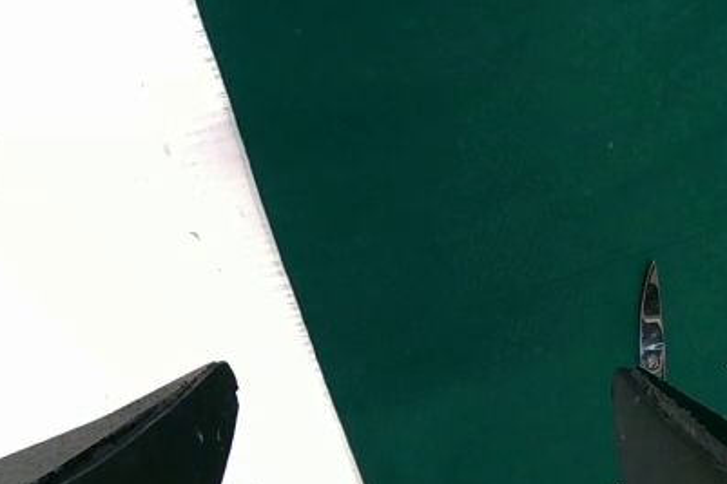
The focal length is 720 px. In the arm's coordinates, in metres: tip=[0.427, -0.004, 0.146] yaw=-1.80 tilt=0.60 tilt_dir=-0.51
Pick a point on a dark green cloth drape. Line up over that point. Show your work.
Dark green cloth drape: pixel (523, 77)
Spot straight below the gripper: (377, 241)
Offset right in the picture ≈ 0.054 m
Offset up in the picture ≈ 0.059 m
Picture right, in the arm's axes = (cos(yaw), sin(yaw)) = (cos(-1.80), sin(-1.80)) = (-0.227, -0.974)
Picture up, in the arm's axes = (-sin(yaw), cos(yaw)) = (0.974, -0.227)
Move = offset right * picture right + offset up * picture up = 0.054 * (-0.227, -0.974) + 0.059 * (0.974, -0.227) = (0.045, -0.066) m
Goal = tip + move = (0.427, -0.004) + (0.045, -0.066) = (0.472, -0.070) m
Length of the move = sqrt(0.045^2 + (-0.066)^2) = 0.080 m
Lined up before moving (within 0.02 m)? 0.080 >= 0.02, so no
